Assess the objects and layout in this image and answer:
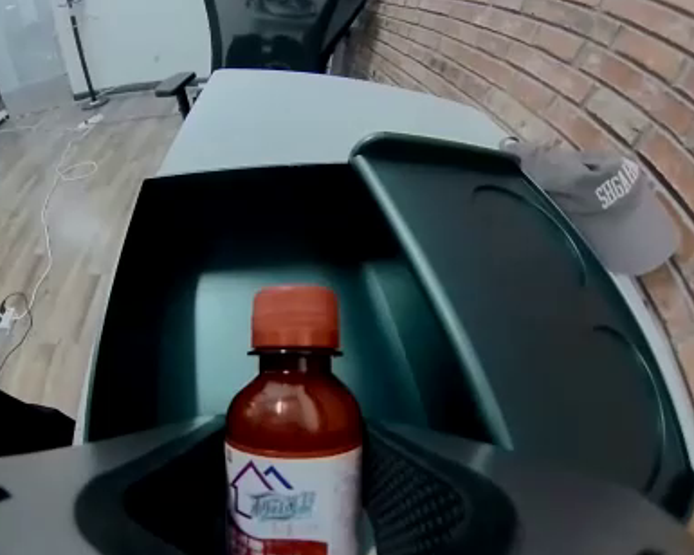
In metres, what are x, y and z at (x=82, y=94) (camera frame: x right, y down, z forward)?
(-2.677, -2.017, 1.731)

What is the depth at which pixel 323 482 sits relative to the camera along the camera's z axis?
0.214 ft

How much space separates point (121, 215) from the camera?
1.075 meters

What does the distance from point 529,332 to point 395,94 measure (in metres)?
0.553

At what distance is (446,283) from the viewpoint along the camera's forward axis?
10.3 centimetres

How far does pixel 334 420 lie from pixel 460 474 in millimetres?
35

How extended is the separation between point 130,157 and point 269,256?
1.924 m

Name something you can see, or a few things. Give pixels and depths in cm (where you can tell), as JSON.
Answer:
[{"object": "small brown bottle", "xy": [294, 474], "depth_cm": 6.3}, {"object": "dark green open box", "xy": [253, 285]}]

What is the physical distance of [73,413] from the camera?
0.574 metres

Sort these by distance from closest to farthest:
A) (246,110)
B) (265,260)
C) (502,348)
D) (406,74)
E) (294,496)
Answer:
(294,496), (502,348), (265,260), (246,110), (406,74)

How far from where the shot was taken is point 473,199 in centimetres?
14.5

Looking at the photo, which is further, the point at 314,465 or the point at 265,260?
the point at 265,260

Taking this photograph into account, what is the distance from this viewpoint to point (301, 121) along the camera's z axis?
32.6 cm

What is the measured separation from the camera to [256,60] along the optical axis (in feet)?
2.965

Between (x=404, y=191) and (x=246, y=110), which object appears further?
(x=246, y=110)

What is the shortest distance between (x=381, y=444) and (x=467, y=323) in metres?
0.051

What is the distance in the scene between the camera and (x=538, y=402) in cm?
8.4

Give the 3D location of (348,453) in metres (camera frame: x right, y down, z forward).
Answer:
(0.002, 0.051, 0.072)
